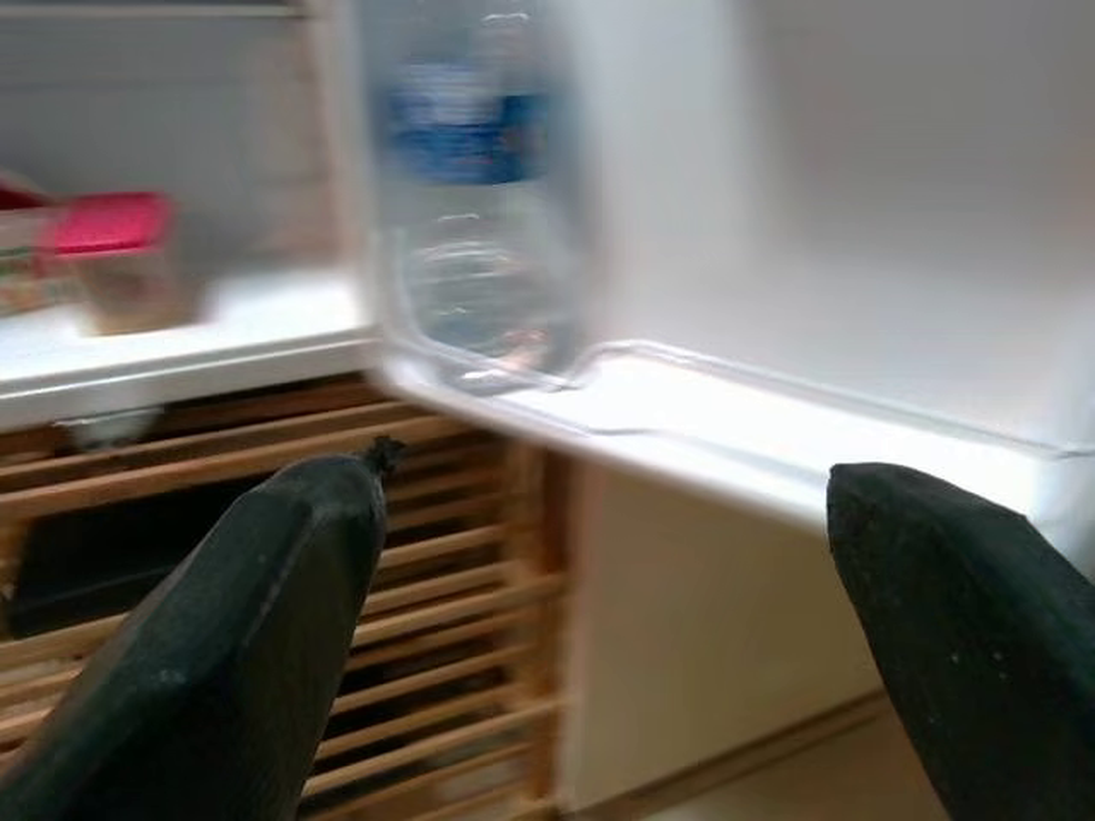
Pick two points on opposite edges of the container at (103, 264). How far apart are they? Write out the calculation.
Physical size ≈ 6.8 cm
Edge pixels: (56, 271), (167, 256)
Size in the image = √((167 - 56)² + (271 - 256)²) = 112 px
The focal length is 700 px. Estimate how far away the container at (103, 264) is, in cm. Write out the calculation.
Distance from the camera = focal length × physical size / size in the image = 700 × 6.8 / 112 = 42.5 cm
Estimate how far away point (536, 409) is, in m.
0.35
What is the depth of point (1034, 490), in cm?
27.7
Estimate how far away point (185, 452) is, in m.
0.45
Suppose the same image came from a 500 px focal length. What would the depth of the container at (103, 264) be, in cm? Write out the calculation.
Distance from the camera = focal length × physical size / size in the image = 500 × 6.8 / 112 = 30.4 cm
